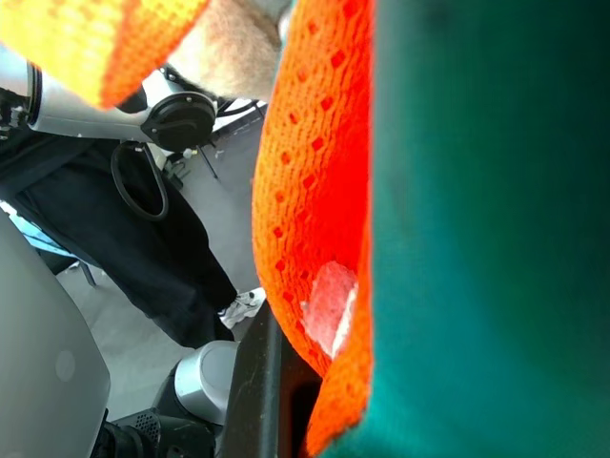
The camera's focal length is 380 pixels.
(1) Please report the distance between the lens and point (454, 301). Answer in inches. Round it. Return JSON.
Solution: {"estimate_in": 3}
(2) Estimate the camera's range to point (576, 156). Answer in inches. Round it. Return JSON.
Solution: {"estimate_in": 3}
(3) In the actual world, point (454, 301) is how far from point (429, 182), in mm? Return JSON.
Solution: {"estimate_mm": 25}
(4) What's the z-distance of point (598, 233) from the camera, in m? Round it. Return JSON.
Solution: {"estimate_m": 0.07}
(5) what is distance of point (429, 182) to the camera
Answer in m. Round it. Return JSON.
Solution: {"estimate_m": 0.07}
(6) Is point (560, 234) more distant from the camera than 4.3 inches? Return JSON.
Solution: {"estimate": false}
